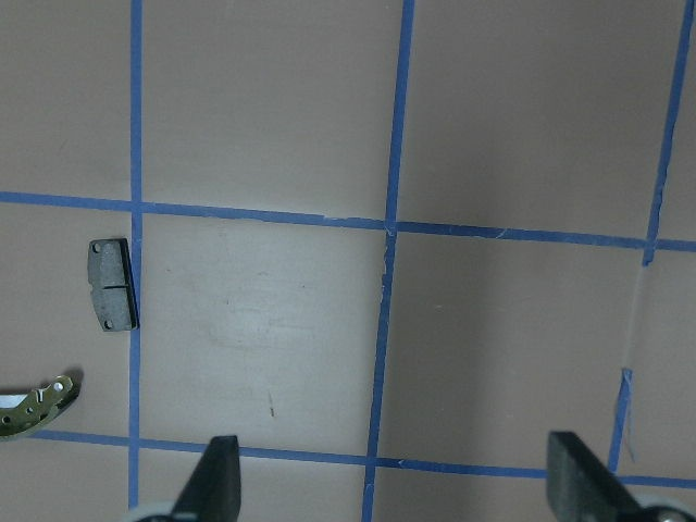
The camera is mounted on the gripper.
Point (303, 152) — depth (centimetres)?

46.5

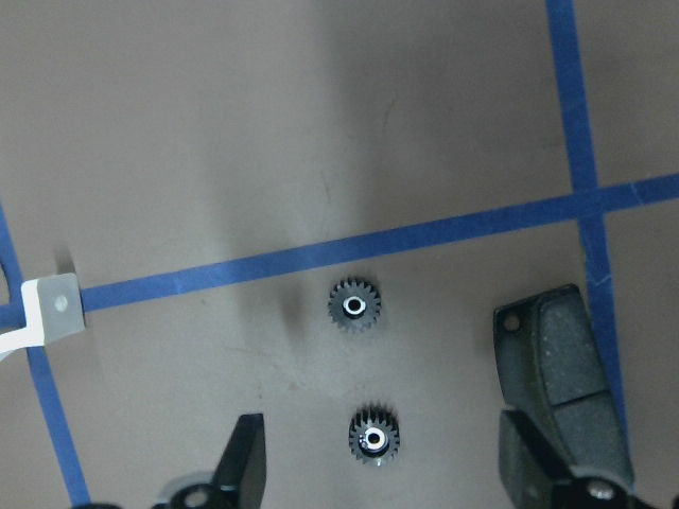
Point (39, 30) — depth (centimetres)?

20.9

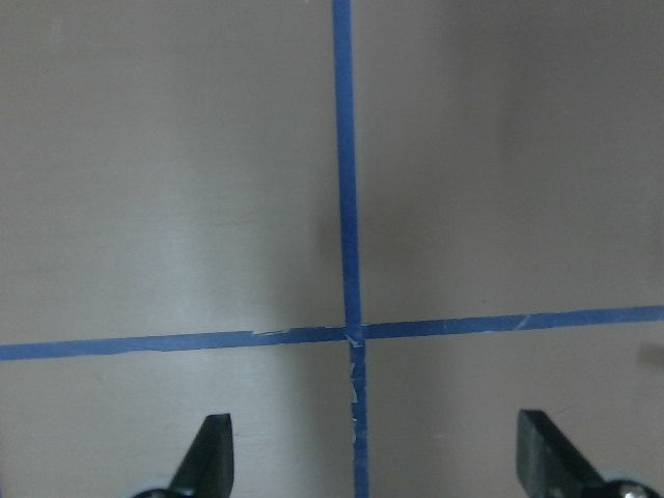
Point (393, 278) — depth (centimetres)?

29.0

